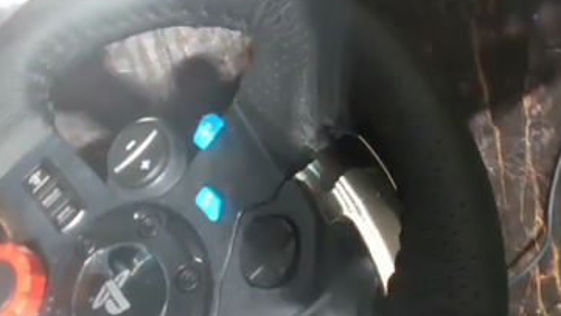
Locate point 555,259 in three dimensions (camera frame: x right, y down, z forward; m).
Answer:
(0.188, 0.069, 0.469)

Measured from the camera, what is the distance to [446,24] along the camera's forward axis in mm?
406

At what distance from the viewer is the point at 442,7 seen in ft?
1.32

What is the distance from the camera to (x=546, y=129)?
1.428 feet

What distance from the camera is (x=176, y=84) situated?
40.4 centimetres

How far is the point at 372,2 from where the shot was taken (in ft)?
1.30

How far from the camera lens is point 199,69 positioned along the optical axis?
15.81 inches

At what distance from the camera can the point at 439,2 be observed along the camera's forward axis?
0.40 m

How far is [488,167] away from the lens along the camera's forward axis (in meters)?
0.44

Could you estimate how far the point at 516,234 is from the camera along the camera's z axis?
1.507ft

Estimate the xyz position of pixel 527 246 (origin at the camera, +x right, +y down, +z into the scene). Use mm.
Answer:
(167, 60, 463)
